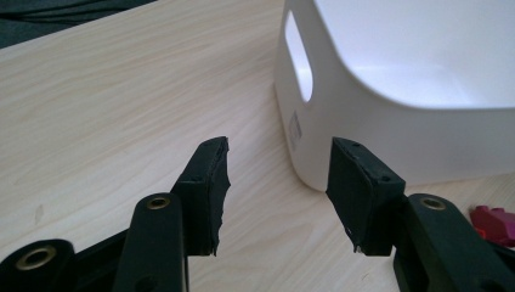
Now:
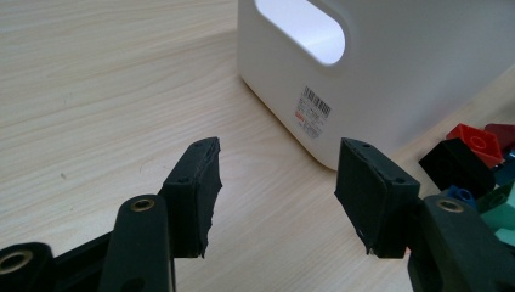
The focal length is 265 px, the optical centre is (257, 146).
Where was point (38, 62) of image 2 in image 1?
[3, 164]
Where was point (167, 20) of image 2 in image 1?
[138, 82]
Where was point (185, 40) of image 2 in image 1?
[159, 113]
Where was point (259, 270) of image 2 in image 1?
out of view
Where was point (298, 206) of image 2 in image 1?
out of view
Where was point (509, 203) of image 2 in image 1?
out of view
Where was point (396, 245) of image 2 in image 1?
on the gripper
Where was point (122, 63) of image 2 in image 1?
[92, 156]
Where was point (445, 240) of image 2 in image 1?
on the gripper
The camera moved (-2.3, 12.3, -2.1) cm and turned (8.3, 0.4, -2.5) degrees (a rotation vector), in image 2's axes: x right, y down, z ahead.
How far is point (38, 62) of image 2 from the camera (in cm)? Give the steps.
In image 1: (3, 164)
Lens distortion: small
With the camera's turn undone = (3, 164) rotated by (-8.3, -0.4, 2.5) degrees = (-7, 192)
Parallax in y = 192 − 62 = 130 px
Pixels from centre = 192 − 146 = 46 px
Depth = (focal length × move down − pixels from centre × move ahead) / parallax = (265 × 12.3 − 46 × (-2.1)) / 130 = (3259.5 − (-96.6)) / 130 = 3356.1 / 130 = 25.8 cm
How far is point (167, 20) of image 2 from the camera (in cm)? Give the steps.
In image 1: (138, 82)
Lens distortion: small
With the camera's turn undone = (138, 82) rotated by (-8.3, -0.4, 2.5) degrees = (141, 116)
Parallax in y = 116 − 20 = 96 px
Pixels from centre = 116 − 146 = -30 px
Depth = (focal length × move down − pixels from centre × move ahead) / parallax = (265 × 12.3 − (-30) × (-2.1)) / 96 = (3259.5 − 63) / 96 = 3196.5 / 96 = 33.3 cm
